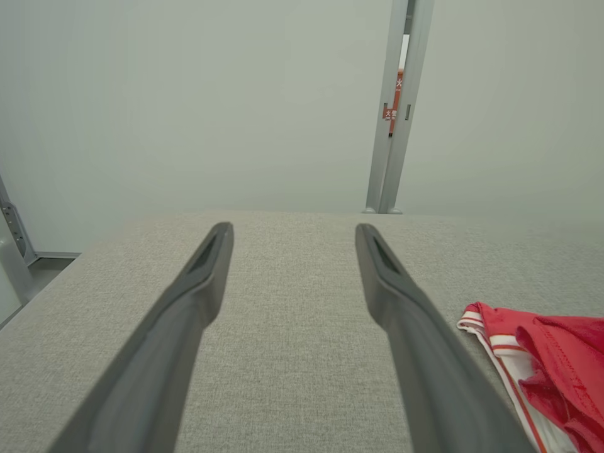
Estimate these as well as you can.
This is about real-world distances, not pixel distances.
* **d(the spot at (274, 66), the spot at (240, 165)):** 0.243m
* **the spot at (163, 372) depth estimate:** 0.060m
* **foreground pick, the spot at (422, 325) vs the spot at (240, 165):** the spot at (422, 325)
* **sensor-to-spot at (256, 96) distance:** 0.682m
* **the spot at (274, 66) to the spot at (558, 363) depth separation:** 0.442m
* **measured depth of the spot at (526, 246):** 0.412m
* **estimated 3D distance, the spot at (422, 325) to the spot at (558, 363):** 0.215m
